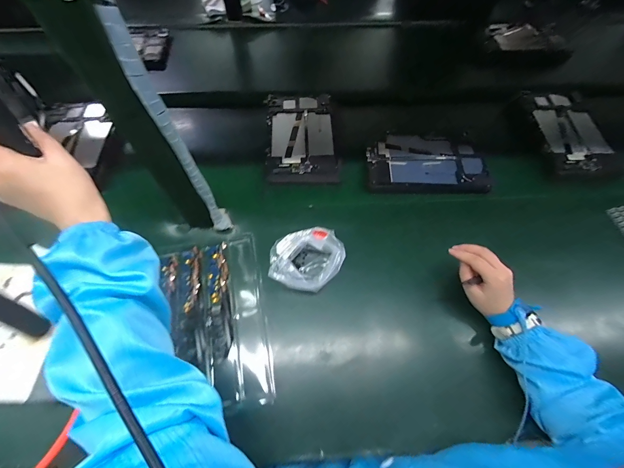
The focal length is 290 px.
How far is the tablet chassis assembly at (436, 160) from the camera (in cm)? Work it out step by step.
Edges: (367, 163), (486, 166)
Physical span ≈ 24.6 cm
Span in pixels = √((486 - 367)² + (166 - 163)²) = 119 px
Depth = focal length × physical span / span in pixels = 290 × 24.6 / 119 = 59.9 cm
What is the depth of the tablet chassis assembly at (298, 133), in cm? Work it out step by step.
Edges: (302, 97), (302, 183)
Physical span ≈ 19.1 cm
Span in pixels = 183 - 97 = 86 px
Depth = focal length × physical span / span in pixels = 290 × 19.1 / 86 = 64.4 cm
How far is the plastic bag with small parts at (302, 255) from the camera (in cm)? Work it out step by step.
Edges: (269, 257), (345, 257)
Physical span ≈ 12.7 cm
Span in pixels = 345 - 269 = 76 px
Depth = focal length × physical span / span in pixels = 290 × 12.7 / 76 = 48.5 cm
